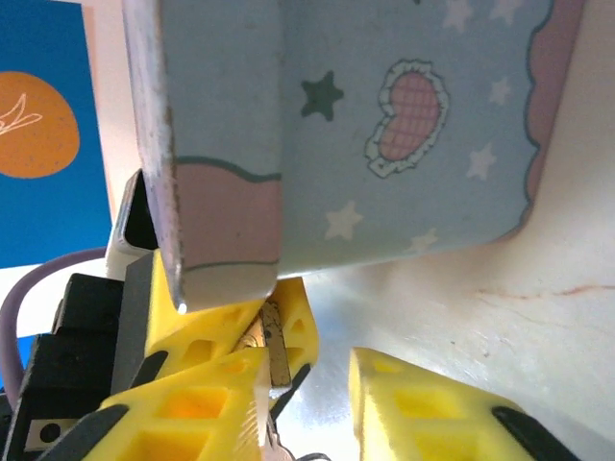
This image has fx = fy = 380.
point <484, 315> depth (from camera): 9.5 cm.
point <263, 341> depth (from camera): 10.6 cm.
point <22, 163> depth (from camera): 60.1 cm.
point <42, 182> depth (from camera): 61.6 cm.
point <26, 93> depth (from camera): 58.8 cm.
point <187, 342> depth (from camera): 10.4 cm.
